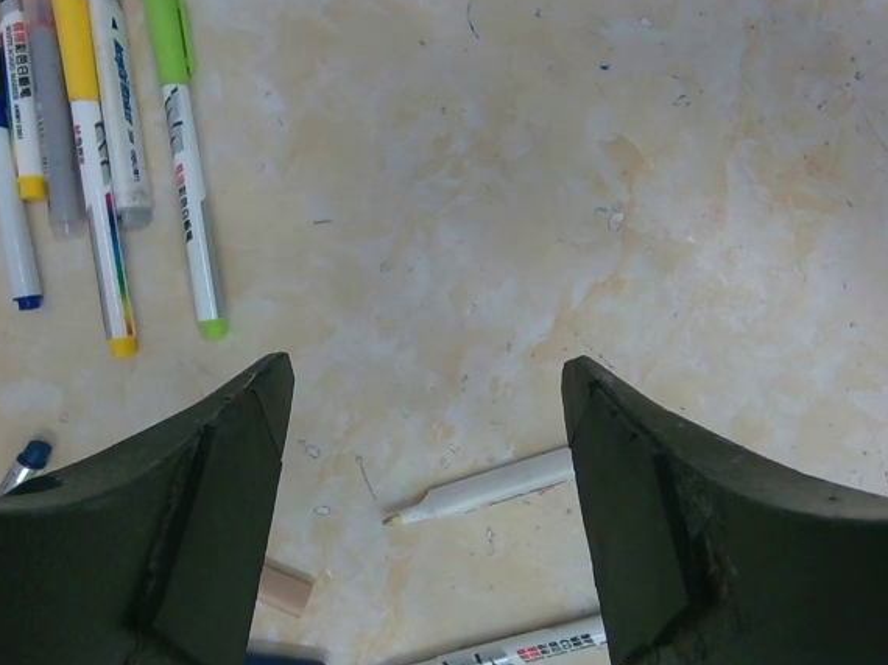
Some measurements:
- Euclidean distance, fingertips → the yellow cap @ x=69, y=2 (millimetres)? Number only.
= 205
- How far forward of the tool tip is the green cap @ x=165, y=10, along the tool axis (millimetres)? Number only.
= 153
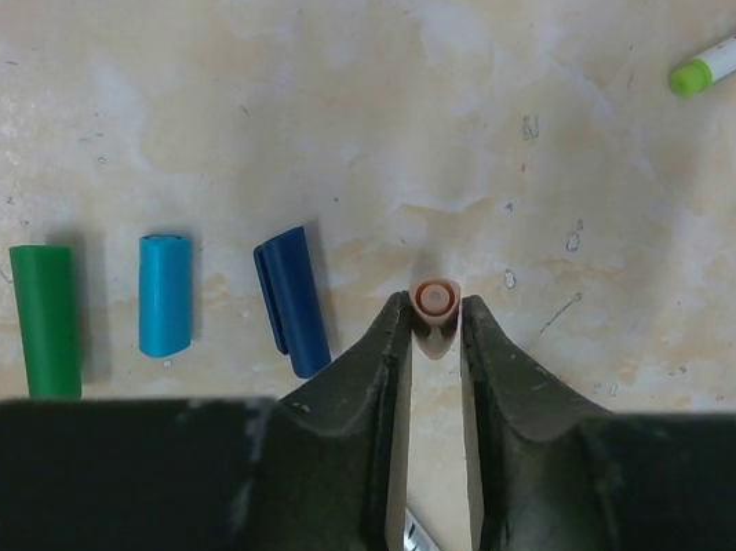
- Euclidean distance, fingertips → the green cap @ x=693, y=77 (millimetres)? Number only.
= 106
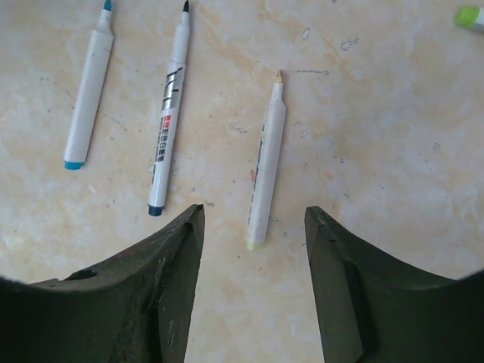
- Euclidean distance, fingertips → the green cap @ x=468, y=15 (millimetres)? Number only.
= 148
